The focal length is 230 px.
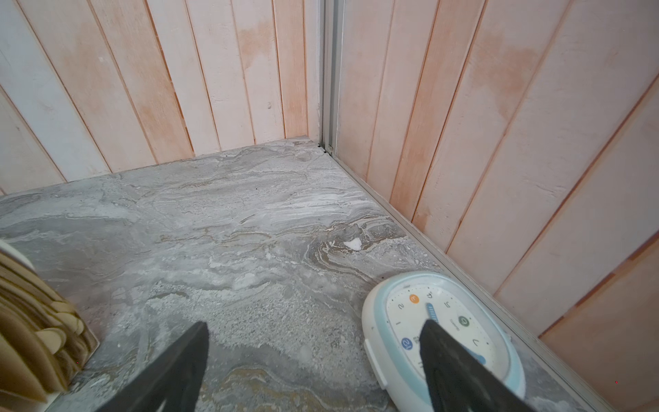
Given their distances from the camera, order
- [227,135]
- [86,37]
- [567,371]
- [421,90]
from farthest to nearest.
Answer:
[227,135]
[86,37]
[421,90]
[567,371]

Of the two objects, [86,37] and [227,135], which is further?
[227,135]

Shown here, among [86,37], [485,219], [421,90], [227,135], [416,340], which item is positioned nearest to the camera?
[416,340]

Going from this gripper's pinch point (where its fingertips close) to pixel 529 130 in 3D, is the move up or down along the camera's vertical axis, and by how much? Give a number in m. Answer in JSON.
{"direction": "up", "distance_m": 0.111}

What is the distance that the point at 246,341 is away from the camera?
0.649 ft

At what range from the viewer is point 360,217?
1.027 feet

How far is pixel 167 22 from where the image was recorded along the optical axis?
0.346 metres

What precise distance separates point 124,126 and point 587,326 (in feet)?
2.051

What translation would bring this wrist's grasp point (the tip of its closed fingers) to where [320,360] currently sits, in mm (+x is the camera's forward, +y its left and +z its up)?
(92, -6, -70)

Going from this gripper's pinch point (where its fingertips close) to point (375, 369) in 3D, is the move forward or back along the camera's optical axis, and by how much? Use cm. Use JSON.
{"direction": "forward", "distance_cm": 7.2}

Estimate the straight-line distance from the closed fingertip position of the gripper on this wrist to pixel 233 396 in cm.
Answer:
12.6

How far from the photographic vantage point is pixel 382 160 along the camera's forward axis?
15.88 inches

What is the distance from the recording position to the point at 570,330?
0.688 feet

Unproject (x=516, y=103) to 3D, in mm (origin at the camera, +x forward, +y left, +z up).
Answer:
(211, -186, 85)

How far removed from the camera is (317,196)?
1.149ft

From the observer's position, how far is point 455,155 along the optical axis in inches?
10.82

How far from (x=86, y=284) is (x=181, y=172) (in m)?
0.213

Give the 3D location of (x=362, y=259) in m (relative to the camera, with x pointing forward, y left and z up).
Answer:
(0.261, -0.055, -0.060)

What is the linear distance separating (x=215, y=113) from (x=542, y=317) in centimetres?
53.2

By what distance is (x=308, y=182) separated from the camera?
1.248 ft

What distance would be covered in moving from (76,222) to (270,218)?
0.865 feet

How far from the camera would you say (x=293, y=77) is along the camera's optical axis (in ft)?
1.499

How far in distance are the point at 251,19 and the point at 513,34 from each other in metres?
0.367

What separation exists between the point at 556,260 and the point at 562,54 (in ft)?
0.529

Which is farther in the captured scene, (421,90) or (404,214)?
(404,214)

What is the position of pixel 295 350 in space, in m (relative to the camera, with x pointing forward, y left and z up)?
(0.192, 0.016, -0.116)

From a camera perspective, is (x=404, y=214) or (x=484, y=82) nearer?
(x=484, y=82)
